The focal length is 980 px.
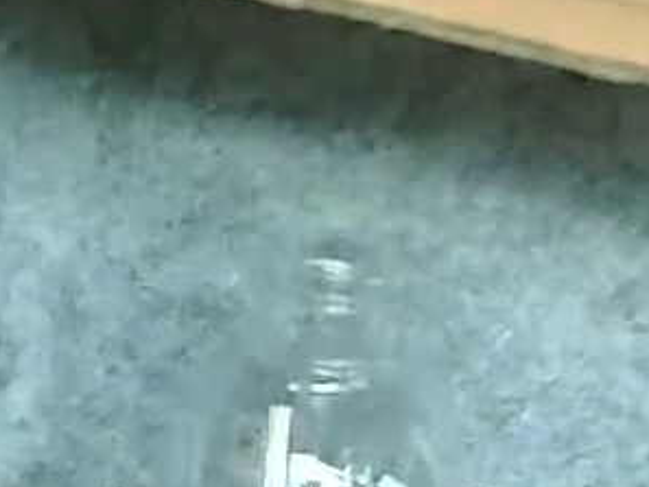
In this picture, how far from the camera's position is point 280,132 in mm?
132

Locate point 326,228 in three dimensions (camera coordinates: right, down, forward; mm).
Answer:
(0, -2, 137)

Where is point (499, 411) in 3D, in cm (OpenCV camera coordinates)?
(2.6, 2.5, 14.8)

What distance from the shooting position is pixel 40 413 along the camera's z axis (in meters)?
0.14

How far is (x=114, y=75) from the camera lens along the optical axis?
12.8 cm

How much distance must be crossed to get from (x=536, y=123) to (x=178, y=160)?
0.155 ft

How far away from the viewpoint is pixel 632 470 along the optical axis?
15.4 centimetres

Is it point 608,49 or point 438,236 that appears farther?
point 438,236

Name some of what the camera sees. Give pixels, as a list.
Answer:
- clear uncapped bottle (307,448)

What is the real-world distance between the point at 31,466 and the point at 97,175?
0.160ft

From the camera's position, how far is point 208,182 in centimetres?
13.4

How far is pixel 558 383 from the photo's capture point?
14.7 centimetres

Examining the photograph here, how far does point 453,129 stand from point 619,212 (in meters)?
0.03

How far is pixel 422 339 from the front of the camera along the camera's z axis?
0.14 metres

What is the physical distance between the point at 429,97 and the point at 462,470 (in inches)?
2.28

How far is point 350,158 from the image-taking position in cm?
13.4

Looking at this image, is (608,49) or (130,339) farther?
(130,339)
